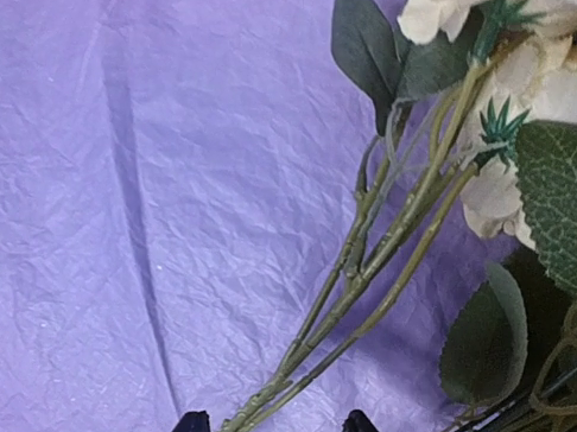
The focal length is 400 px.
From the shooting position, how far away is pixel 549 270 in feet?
0.22

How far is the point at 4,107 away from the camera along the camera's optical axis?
151 millimetres

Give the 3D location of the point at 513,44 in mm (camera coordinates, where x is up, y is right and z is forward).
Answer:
(41, 55, 81)

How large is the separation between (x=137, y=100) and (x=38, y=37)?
7.0 centimetres

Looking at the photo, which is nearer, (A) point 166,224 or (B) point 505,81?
(B) point 505,81

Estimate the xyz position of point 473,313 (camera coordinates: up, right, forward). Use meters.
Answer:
(-0.030, 0.058, 0.114)

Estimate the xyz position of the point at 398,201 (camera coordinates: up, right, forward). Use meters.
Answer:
(0.005, 0.035, 0.127)

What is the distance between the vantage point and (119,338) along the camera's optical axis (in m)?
0.15

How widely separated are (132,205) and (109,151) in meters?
0.02

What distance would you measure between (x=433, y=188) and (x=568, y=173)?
0.04 m

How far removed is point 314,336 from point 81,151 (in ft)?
0.38

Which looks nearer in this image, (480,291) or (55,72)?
(480,291)

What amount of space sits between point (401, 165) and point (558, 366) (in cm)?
7.4

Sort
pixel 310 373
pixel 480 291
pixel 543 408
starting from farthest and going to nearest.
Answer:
pixel 310 373 > pixel 480 291 > pixel 543 408

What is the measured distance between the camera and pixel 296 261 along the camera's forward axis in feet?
0.44

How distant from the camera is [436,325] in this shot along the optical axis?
0.13m

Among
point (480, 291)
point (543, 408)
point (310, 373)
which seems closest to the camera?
point (543, 408)

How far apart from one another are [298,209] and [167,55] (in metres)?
0.07

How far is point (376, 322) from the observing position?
0.13 m

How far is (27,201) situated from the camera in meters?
0.15

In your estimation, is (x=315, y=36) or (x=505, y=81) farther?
(x=315, y=36)

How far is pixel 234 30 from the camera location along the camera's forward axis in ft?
0.44

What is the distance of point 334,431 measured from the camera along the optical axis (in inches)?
5.30
